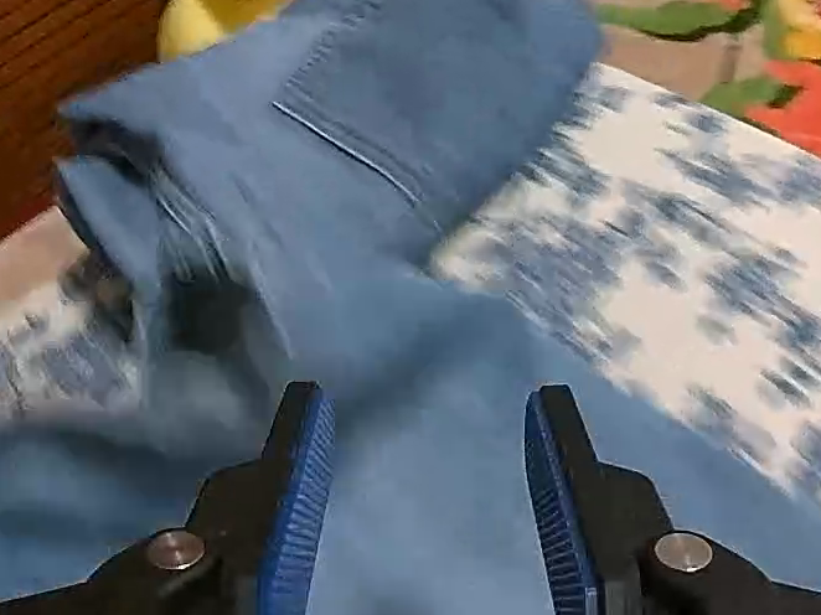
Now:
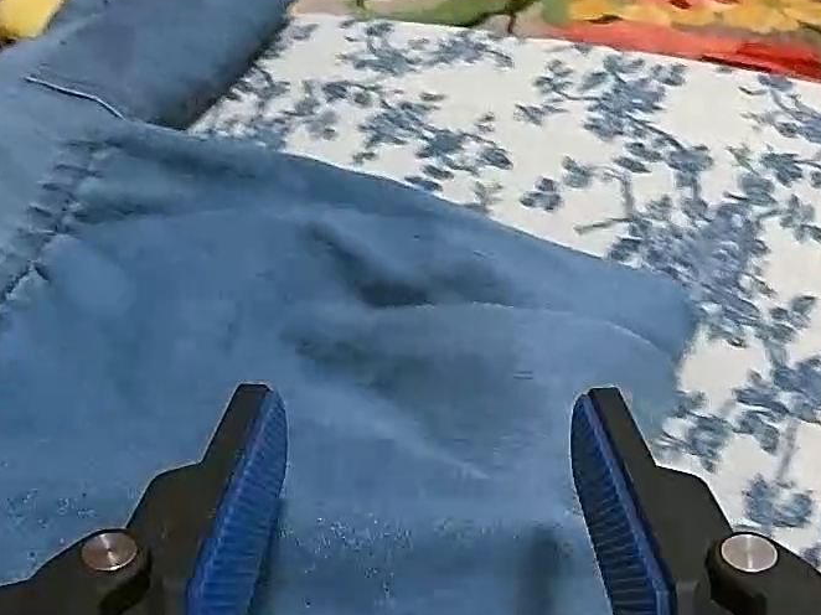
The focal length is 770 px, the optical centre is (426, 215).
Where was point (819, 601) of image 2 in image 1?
on the gripper
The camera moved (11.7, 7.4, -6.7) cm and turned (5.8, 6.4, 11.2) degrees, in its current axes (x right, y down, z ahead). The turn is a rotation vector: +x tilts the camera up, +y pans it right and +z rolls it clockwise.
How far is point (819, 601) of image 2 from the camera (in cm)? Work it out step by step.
Match in image 1: it moves with the camera, so can't triangulate
Depth ≈ 6.6 cm
